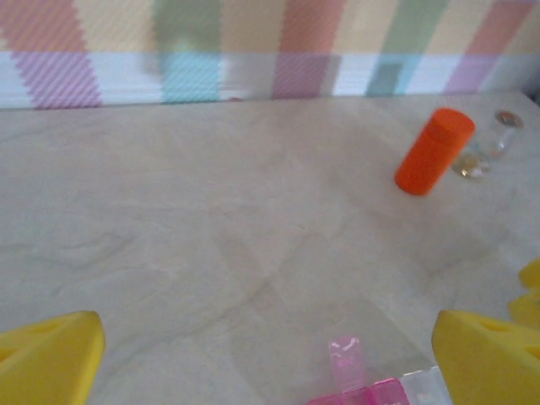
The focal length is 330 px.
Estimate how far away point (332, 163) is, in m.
0.474
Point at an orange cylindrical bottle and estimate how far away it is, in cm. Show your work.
Location: (449, 130)
Edge pixels: (407, 192), (460, 112)
Span in pixels = sqrt((460 - 407)^2 + (192 - 112)^2) = 96 px
Real span: about 11.6 cm
Depth = focal length * real span / span in pixels = 330 * 11.6 / 96 = 39.9 cm
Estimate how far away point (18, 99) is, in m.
0.451
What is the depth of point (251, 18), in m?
0.451
